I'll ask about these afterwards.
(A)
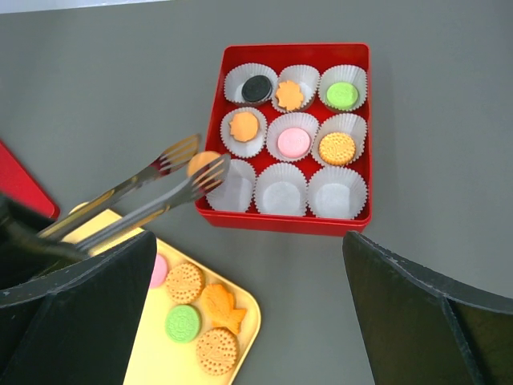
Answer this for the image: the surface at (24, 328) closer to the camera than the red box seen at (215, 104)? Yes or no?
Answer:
Yes.
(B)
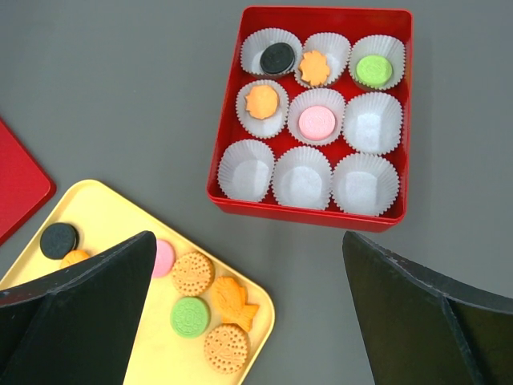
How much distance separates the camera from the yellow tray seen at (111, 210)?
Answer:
Estimated at 0.397 m.
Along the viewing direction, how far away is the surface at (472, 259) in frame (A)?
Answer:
About 0.351 m from the camera.
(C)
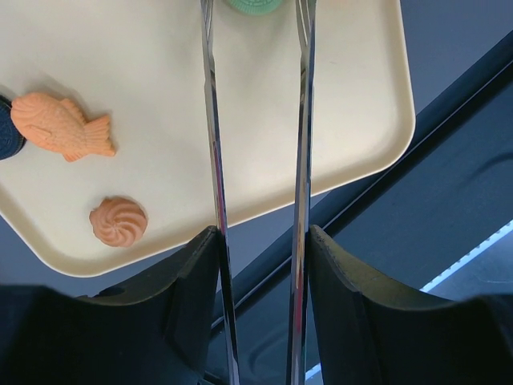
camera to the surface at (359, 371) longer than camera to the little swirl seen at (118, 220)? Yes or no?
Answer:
No.
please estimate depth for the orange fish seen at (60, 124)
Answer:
0.201 m or so.
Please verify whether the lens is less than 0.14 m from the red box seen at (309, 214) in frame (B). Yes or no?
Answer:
No.
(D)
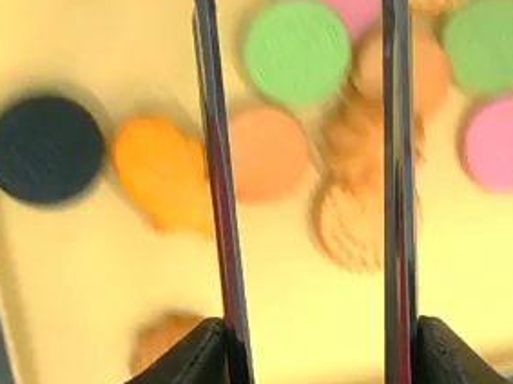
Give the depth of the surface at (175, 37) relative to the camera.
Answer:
The depth is 0.302 m.
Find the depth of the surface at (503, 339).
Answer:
Depth: 0.331 m.
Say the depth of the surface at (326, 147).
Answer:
Approximately 0.305 m.
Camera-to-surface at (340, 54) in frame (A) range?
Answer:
It's roughly 0.434 m from the lens.
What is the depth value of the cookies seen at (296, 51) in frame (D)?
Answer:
0.295 m, roughly.
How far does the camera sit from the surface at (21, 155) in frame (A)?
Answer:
0.504 m or so.
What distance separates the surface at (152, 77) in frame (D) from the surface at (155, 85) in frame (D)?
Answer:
Around 0.004 m.
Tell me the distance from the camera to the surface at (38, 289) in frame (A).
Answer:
That's 0.080 m.
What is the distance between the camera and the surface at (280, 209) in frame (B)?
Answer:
0.318 m from the camera.
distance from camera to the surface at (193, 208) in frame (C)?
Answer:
Somewhere near 0.257 m.
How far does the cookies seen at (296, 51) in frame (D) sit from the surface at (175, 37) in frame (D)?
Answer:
Roughly 0.051 m.
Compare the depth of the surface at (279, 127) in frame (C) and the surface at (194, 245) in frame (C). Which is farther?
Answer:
the surface at (279, 127) in frame (C)
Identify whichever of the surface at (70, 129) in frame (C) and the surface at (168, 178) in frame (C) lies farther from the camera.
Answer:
Farther: the surface at (168, 178) in frame (C)
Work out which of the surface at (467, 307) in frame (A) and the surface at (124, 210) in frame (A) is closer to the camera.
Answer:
Looks like the surface at (467, 307) in frame (A).
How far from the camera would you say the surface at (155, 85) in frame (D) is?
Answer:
I'd say 0.303 m.
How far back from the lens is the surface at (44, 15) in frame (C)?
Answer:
The camera is 0.188 m from the surface at (44, 15) in frame (C).
